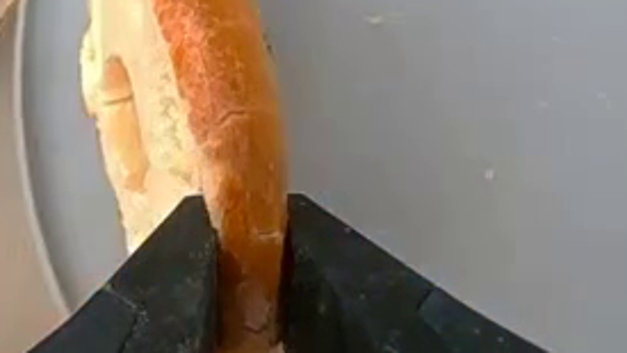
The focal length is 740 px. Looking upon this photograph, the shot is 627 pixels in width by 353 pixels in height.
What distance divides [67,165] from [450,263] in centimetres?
11.5

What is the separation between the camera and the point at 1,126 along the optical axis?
231mm

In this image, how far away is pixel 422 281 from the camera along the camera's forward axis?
81 millimetres

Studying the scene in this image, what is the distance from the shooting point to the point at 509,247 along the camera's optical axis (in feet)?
0.502

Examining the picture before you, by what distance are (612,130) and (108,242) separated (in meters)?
0.125

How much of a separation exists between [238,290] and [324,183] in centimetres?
8.2

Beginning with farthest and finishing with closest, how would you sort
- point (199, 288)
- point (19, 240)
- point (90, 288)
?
1. point (19, 240)
2. point (90, 288)
3. point (199, 288)

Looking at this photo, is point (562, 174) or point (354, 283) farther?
point (562, 174)

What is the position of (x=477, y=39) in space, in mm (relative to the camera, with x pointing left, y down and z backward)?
(-33, -29, -160)

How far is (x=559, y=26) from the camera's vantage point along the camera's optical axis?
152 millimetres

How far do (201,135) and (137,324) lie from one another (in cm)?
3.3

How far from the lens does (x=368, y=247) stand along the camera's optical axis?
0.089 meters

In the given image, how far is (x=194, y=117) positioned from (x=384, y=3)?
8.8cm

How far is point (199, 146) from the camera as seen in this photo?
0.095 meters

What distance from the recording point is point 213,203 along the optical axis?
9.3 centimetres

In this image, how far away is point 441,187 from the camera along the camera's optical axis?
0.526ft

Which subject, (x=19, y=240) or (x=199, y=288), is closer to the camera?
(x=199, y=288)

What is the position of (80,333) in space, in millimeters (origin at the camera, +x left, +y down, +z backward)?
(20, 14, -64)

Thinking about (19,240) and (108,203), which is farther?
(19,240)

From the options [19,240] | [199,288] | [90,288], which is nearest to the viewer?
[199,288]

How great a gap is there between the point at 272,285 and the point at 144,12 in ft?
0.143

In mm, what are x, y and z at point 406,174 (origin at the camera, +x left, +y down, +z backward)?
(-19, -1, -164)

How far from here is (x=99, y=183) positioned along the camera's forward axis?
204 mm
